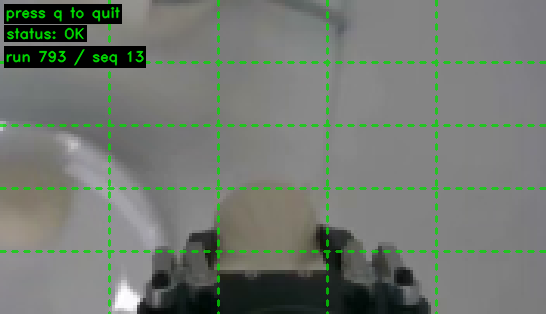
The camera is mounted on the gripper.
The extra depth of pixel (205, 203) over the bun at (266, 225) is 19.1 centimeters.
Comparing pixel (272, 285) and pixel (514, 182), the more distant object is pixel (514, 182).
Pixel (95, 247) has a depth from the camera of 36.1 centimeters.
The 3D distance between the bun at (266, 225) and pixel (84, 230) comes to 22.4 centimeters.
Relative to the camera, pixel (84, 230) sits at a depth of 35.6 centimeters.
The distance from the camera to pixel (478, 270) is 43.3 centimeters.
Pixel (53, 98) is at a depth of 34.4 centimeters.
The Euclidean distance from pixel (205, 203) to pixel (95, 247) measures 12.4 centimeters.
